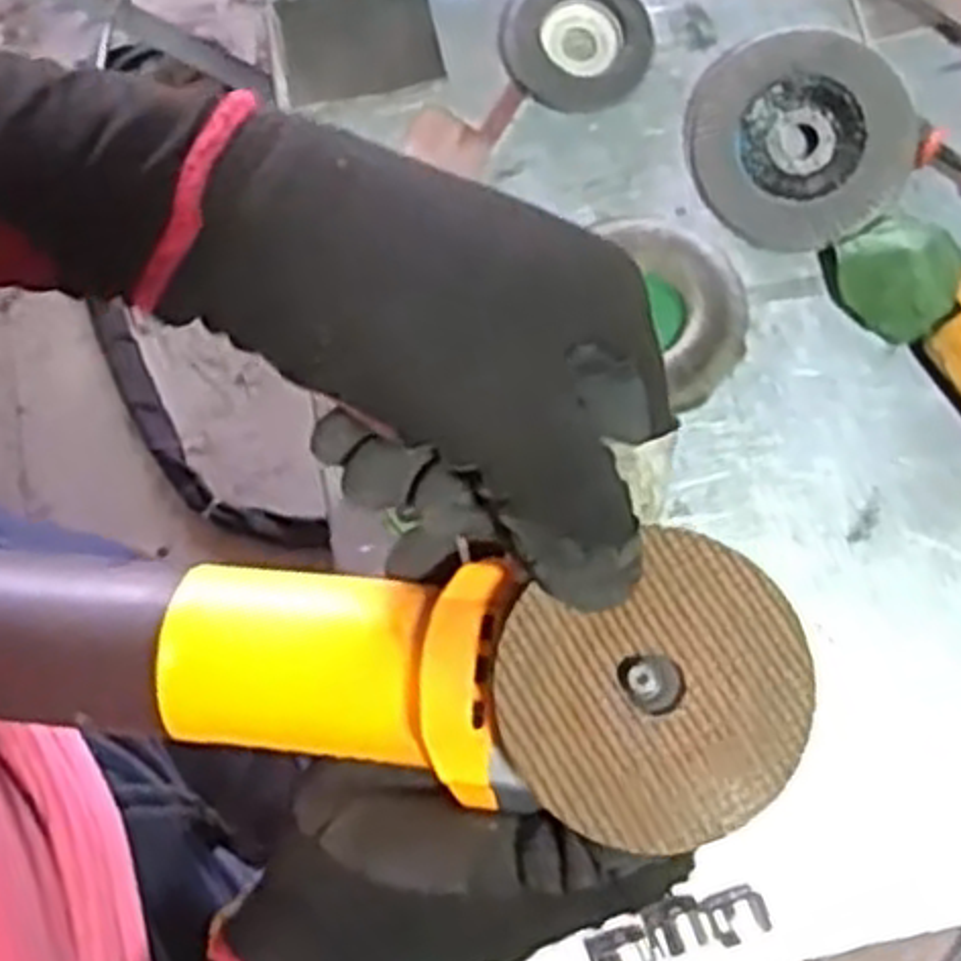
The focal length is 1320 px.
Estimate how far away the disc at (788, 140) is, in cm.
57.5
